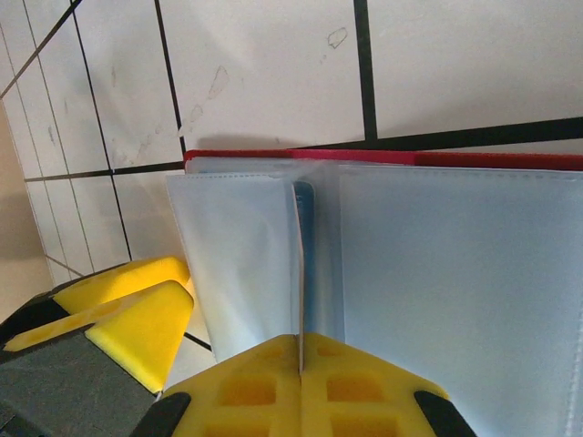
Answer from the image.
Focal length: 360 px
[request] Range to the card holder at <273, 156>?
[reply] Roughly 0.126 m.
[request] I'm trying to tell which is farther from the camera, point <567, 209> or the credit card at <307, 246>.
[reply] The credit card at <307, 246>.
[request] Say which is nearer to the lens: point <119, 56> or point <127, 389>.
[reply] Point <127, 389>.
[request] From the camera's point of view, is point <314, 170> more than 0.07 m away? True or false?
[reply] True.
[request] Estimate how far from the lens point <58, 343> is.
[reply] Roughly 0.117 m.
